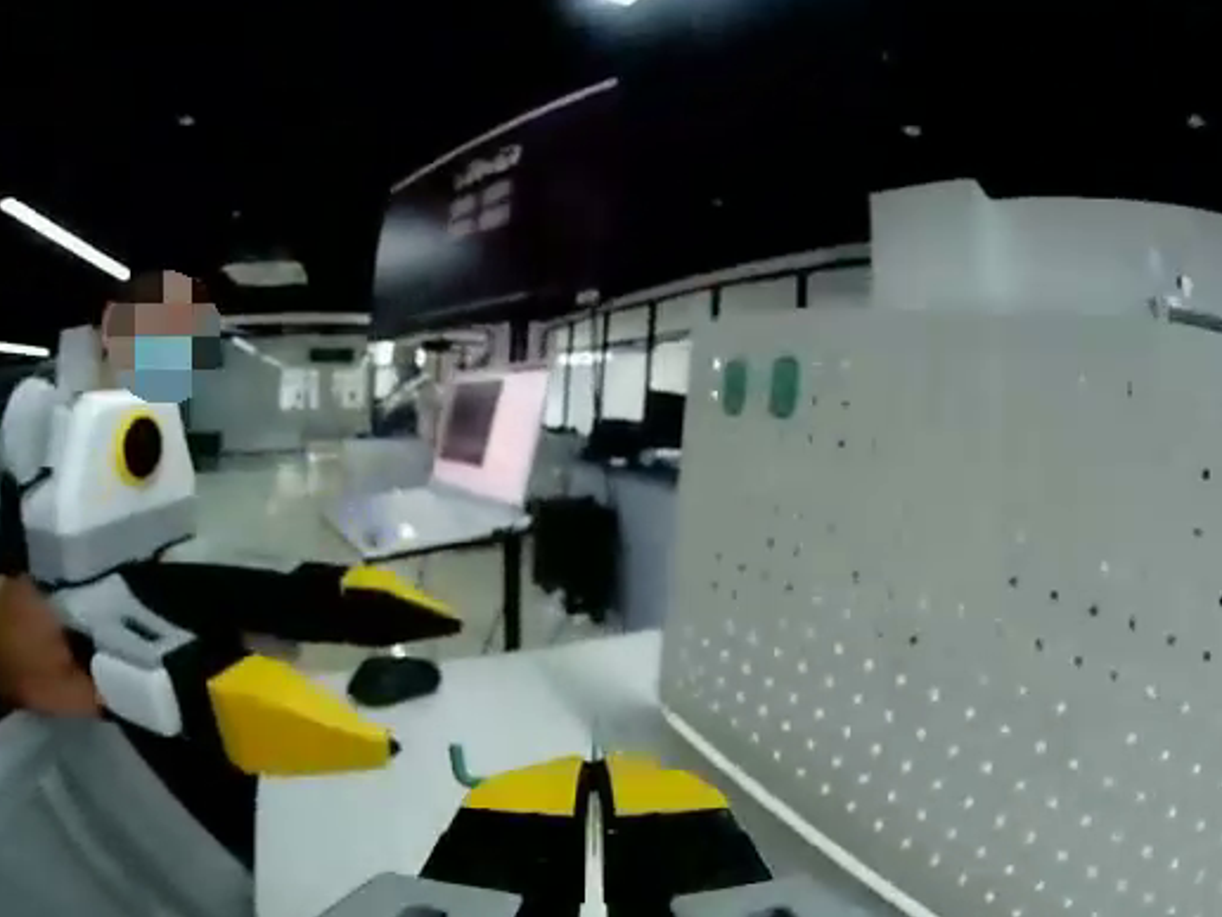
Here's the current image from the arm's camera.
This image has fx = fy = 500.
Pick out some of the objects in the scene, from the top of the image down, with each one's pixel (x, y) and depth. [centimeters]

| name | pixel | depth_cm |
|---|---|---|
| large black screen | [515, 221] | 61.9 |
| silver laptop | [491, 422] | 82.8 |
| black computer mouse | [377, 681] | 44.3 |

